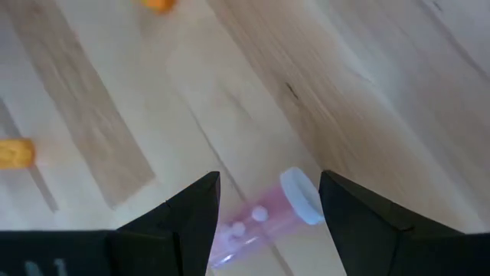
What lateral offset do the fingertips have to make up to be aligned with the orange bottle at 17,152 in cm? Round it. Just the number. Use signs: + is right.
-18
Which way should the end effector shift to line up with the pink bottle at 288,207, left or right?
right
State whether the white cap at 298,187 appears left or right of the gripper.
right
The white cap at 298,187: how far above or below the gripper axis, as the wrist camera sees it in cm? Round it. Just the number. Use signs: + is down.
+1
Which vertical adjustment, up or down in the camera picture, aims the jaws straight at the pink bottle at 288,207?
down
